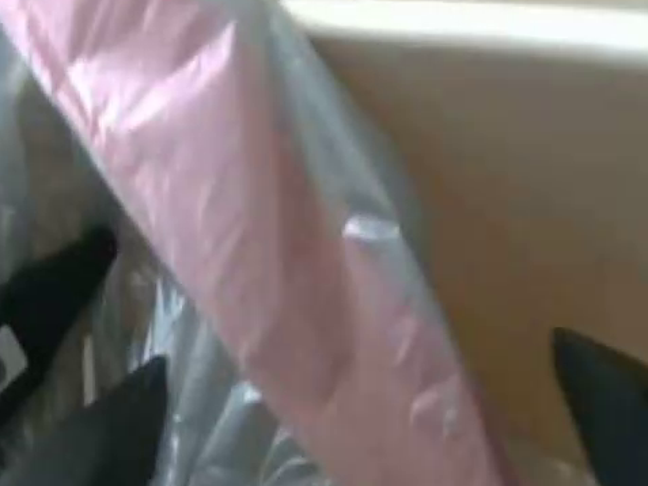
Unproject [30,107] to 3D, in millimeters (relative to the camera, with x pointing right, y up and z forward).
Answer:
(-67, 23, 152)

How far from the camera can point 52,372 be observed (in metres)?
0.164

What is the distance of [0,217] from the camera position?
0.498 feet

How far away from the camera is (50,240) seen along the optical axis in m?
0.162

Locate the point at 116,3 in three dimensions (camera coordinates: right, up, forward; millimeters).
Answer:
(-34, 30, 112)

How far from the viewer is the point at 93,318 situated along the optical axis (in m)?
0.170

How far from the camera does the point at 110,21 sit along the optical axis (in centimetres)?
11.2

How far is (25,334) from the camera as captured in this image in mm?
156

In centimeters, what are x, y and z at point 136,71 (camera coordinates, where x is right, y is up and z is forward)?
(-3.1, 2.1, 11.0)

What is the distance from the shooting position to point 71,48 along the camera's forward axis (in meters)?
0.112

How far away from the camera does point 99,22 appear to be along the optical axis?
0.112m

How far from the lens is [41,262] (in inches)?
6.35
